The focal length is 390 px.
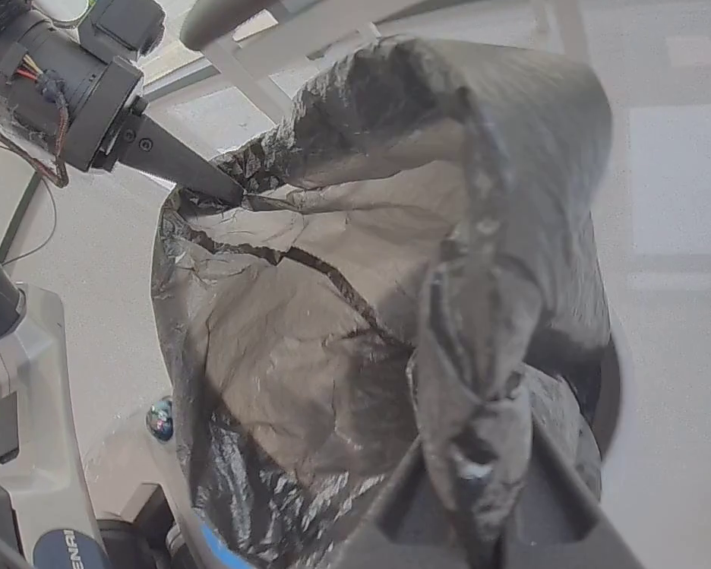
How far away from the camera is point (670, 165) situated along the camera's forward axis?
407 millimetres

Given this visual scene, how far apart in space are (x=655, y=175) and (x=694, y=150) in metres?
0.074

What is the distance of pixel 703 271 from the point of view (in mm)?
356

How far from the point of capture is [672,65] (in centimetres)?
42.6

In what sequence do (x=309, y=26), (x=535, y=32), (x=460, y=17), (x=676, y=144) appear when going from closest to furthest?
(x=309, y=26), (x=676, y=144), (x=535, y=32), (x=460, y=17)

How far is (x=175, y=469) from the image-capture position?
0.408 m

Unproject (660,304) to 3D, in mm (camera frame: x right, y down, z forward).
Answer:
(358, 42, 384)

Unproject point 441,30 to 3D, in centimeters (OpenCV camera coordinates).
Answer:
(17.5, -59.2, 78.2)

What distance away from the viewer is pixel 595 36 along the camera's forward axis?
0.533 m

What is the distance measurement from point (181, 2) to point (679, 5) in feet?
5.008

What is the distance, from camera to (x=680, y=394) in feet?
1.146

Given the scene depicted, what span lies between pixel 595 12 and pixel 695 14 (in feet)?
0.667

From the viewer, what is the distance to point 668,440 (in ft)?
1.138

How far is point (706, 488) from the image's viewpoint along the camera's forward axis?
0.306 meters

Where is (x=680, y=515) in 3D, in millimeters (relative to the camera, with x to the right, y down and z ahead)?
(325, 283, 317)

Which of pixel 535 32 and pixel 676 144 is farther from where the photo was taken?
pixel 535 32

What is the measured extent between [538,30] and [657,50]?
0.811 ft

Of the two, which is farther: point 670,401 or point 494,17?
point 494,17

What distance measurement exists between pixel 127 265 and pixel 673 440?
4.608ft

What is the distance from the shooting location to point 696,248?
0.366m

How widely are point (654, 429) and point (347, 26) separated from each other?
539 mm

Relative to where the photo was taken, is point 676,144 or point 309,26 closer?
point 309,26

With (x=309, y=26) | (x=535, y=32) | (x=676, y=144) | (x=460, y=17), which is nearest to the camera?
(x=309, y=26)
